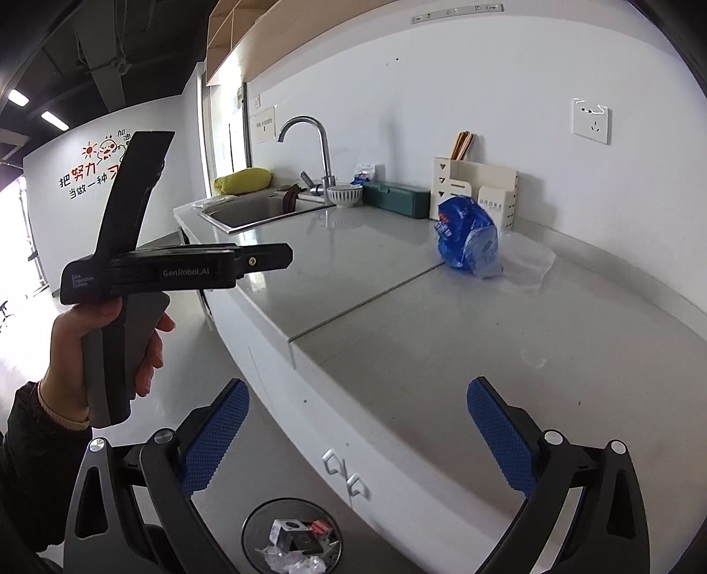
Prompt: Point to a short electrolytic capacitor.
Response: No short electrolytic capacitor in view, so I can't say.

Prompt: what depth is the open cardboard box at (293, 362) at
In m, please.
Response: The camera can't see the open cardboard box from here.

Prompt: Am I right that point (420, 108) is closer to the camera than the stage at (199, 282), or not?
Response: I can't see the stage here.

